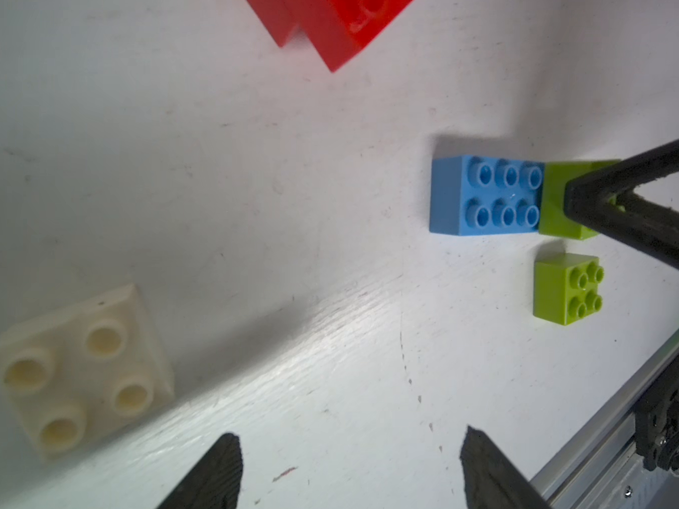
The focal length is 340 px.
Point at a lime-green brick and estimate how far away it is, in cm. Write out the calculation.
Pixel: (569, 276)
Edge pixels: (534, 288), (597, 290)
Apparent size = √((597 - 534)² + (290 - 288)²) = 63 px
Actual size ≈ 3.6 cm
Distance = focal length × actual size / apparent size = 340 × 3.6 / 63 = 19.4 cm
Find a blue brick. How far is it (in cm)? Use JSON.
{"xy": [486, 192], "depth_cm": 14.6}
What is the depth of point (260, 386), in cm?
12.8
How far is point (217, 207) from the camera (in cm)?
11.2
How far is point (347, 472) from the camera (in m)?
0.153
